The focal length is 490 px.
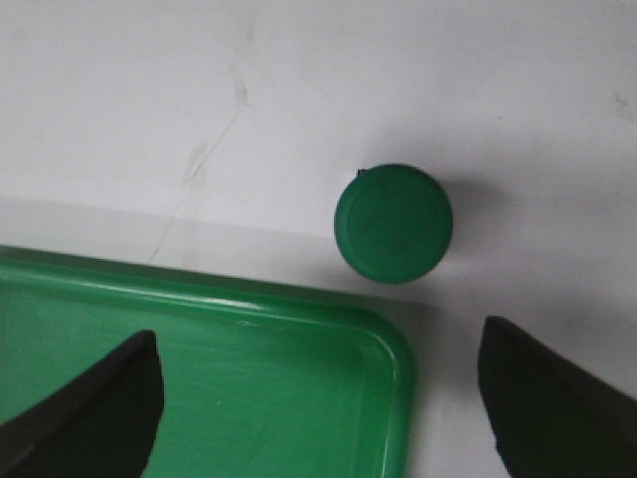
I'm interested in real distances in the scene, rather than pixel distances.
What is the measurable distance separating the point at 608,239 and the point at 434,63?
114 millimetres

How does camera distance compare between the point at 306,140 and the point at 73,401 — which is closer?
the point at 73,401

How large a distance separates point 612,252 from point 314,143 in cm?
14.7

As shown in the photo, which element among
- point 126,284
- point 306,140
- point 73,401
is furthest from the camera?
point 306,140

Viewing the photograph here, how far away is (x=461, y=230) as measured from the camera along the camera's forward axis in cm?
23.3

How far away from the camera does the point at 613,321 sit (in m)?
0.230

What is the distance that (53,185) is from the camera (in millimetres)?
247

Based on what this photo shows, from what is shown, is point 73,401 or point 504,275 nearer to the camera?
point 73,401

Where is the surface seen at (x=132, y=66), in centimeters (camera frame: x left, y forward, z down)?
(9.0, 24.3, -7.9)

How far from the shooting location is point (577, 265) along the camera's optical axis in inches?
9.04

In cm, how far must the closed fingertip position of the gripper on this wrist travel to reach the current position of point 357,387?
13.4

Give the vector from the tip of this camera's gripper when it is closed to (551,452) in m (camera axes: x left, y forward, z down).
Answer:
(-0.038, -0.030, 0.007)

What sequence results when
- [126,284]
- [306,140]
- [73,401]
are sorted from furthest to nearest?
1. [306,140]
2. [126,284]
3. [73,401]

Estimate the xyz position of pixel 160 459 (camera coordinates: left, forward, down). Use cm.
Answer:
(7.8, 24.8, 11.6)

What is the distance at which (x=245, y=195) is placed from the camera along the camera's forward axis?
0.787 ft

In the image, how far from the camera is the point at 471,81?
23.0 centimetres

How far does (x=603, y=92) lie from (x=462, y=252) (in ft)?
0.316

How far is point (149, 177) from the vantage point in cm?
24.3

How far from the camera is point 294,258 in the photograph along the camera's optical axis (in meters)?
0.238

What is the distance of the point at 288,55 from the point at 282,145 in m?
0.043

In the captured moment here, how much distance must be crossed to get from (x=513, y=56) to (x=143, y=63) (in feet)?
0.578

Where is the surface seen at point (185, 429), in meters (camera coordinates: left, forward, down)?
(0.065, 0.247, 0.101)

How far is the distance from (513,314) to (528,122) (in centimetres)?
9.0

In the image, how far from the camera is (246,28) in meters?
0.238

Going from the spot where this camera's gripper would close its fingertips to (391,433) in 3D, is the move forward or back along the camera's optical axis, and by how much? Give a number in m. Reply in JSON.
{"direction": "forward", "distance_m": 0.098}

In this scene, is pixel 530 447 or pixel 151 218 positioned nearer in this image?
pixel 530 447

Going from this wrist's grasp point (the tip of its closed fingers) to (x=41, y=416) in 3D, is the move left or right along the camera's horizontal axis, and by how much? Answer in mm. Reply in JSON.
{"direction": "left", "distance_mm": 47}
